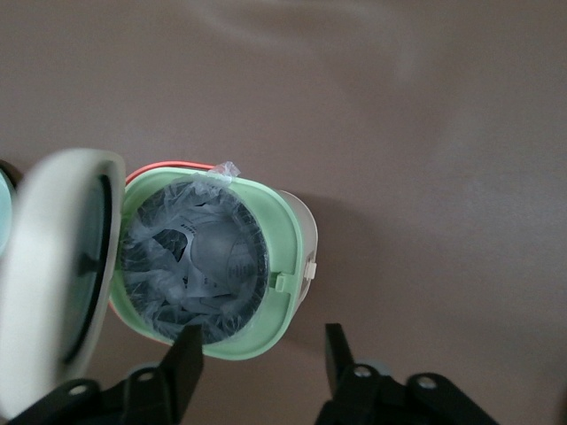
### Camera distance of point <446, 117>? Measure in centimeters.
40.4 cm

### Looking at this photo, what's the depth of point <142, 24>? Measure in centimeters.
49.5 cm

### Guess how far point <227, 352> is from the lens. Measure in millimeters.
223 mm

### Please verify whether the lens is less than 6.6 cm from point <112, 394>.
Nope

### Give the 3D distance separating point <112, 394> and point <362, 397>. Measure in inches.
2.9 in

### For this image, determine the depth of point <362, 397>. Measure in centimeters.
9.0 cm

